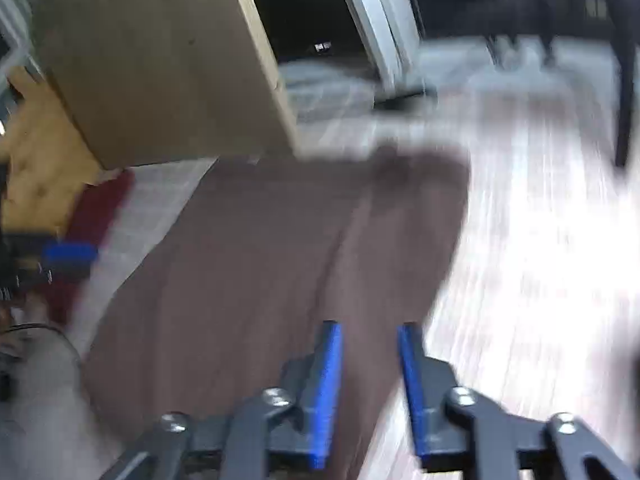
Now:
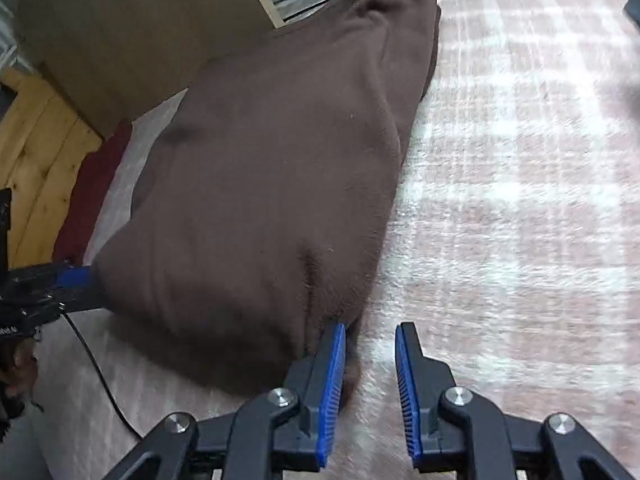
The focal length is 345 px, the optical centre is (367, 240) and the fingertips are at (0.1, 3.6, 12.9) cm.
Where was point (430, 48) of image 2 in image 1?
[449, 247]
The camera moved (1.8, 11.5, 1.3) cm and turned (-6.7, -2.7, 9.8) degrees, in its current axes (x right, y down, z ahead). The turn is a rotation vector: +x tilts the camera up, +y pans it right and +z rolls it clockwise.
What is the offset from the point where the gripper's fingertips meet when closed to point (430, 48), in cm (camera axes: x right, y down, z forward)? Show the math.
In image 1: (449, 247)
Lens distortion: too large to triangulate
Depth by eye ~ 22.2 cm
Right of the camera ~ 4.7 cm
Down from the camera ~ -14.1 cm
From the fingertips = (right, down, depth) - fingertips = (4.7, -14.1, 22.2) - (0.1, 3.6, 12.9) = (4.6, -17.7, 9.3) cm
Would the fingertips close on that exact spot? no
